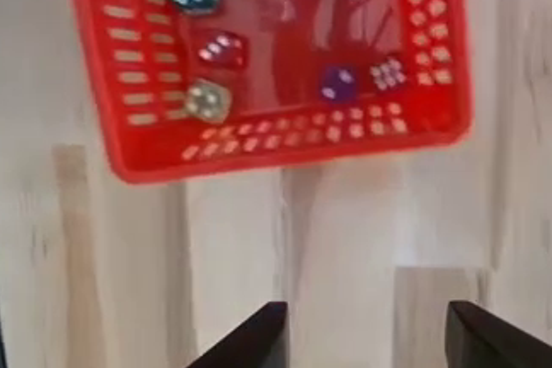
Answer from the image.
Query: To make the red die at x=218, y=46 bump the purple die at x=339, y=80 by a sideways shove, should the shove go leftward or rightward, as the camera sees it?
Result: rightward
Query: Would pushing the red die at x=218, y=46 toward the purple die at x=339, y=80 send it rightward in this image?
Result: yes
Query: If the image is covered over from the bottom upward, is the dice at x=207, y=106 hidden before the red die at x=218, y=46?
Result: yes
